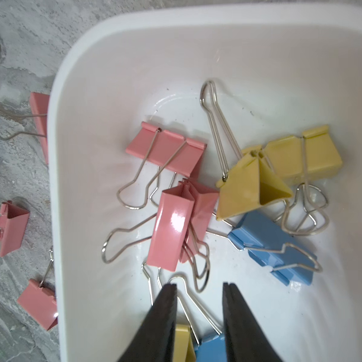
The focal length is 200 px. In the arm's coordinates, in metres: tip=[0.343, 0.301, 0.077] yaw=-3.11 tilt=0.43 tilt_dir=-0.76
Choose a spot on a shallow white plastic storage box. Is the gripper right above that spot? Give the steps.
Shallow white plastic storage box: at (236, 17)
Spot straight below the gripper: (227, 237)
Offset right in the picture ≈ 0.011 m
Offset up in the picture ≈ 0.108 m
Picture right, in the arm's axes = (cos(yaw), sin(yaw)) = (cos(-3.11), sin(-3.11)) = (-1.000, -0.032)
Picture up, in the arm's axes = (-sin(yaw), cos(yaw)) = (0.032, -1.000)
Move = offset right · picture right + offset up · picture up = 0.011 · (-1.000, -0.032) + 0.108 · (0.032, -1.000) = (-0.008, -0.108) m
New position = tip + move = (0.343, 0.301) + (-0.008, -0.108) = (0.335, 0.193) m
Length of the move = √((-0.008)² + (-0.108)²) = 0.108 m
Lined up (within 0.02 m)? 0.108 ≥ 0.02, so no
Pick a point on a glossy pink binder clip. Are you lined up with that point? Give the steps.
Glossy pink binder clip: at (173, 228)
Spot straight below the gripper: (227, 237)
Offset right in the picture ≈ -0.026 m
Offset up in the picture ≈ 0.018 m
Picture right, in the arm's axes = (cos(yaw), sin(yaw)) = (cos(-3.11), sin(-3.11)) = (-1.000, -0.032)
Picture up, in the arm's axes = (-sin(yaw), cos(yaw)) = (0.032, -1.000)
Move = offset right · picture right + offset up · picture up = -0.026 · (-1.000, -0.032) + 0.018 · (0.032, -1.000) = (0.027, -0.017) m
New position = tip + move = (0.343, 0.301) + (0.027, -0.017) = (0.370, 0.284) m
Length of the move = √(0.027² + (-0.017)²) = 0.032 m
Lined up (within 0.02 m)? 0.032 ≥ 0.02, so no
